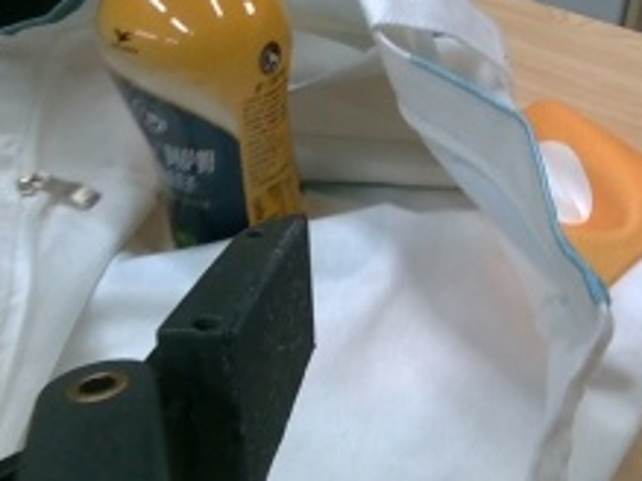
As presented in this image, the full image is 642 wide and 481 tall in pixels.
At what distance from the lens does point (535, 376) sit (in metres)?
0.21

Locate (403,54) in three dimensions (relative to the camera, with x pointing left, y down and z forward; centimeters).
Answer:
(-2.3, -5.3, 17.8)

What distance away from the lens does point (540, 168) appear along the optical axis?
161mm

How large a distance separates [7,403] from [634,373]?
0.642ft

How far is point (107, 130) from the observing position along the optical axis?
0.30 m

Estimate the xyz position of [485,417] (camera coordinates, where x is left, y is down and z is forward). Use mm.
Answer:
(-54, 59, 207)

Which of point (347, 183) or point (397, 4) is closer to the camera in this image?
point (397, 4)

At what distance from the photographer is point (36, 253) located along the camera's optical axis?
0.784 ft

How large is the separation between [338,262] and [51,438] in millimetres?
164

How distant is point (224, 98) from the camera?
20.6 cm

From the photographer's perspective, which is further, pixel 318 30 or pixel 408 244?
pixel 318 30

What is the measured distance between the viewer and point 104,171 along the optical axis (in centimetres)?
28.9

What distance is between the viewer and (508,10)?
1.570ft

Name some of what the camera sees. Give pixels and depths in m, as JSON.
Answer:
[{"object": "bottle", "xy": [203, 68], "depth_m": 0.198}]

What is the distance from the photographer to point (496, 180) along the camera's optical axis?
187 millimetres

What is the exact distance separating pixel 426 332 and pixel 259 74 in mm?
102

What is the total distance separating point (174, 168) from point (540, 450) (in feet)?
0.50

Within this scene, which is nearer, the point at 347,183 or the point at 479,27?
the point at 479,27
